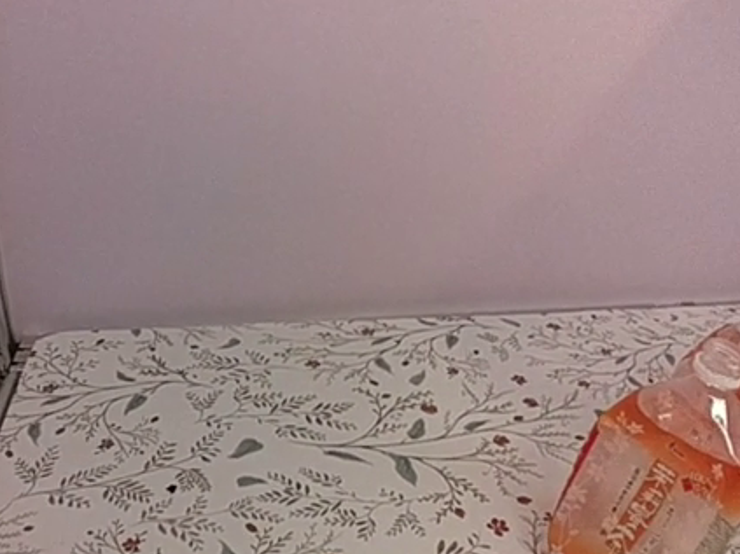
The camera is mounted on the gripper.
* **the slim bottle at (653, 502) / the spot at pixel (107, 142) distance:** 56.1 centimeters
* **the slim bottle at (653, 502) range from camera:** 30.8 centimeters
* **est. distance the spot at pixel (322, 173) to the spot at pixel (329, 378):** 21.6 centimeters
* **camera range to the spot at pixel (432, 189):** 67.2 centimeters
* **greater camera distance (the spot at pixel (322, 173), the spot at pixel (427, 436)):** the spot at pixel (322, 173)
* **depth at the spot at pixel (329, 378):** 57.2 centimeters
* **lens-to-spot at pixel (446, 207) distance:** 68.6 centimeters
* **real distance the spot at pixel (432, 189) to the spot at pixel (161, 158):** 29.9 centimeters
